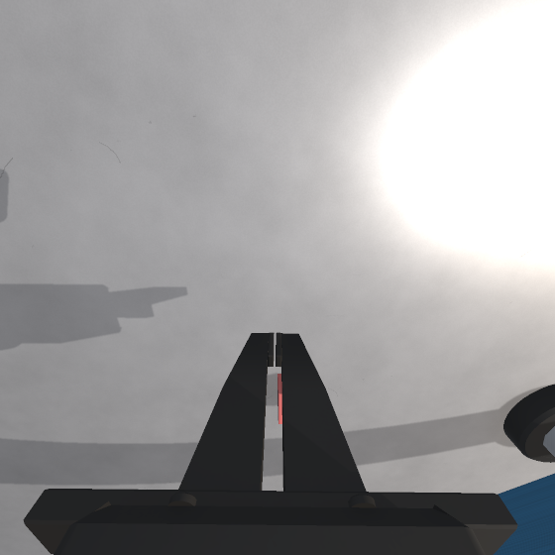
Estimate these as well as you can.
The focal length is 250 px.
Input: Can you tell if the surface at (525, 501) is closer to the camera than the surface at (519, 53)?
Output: No.
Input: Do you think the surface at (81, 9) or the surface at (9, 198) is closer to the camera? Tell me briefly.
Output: The surface at (81, 9).
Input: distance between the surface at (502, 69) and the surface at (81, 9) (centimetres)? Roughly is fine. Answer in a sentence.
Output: I'd say 21 centimetres.
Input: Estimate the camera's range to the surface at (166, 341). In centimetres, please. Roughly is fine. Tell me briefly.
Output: Somewhere near 20 centimetres.
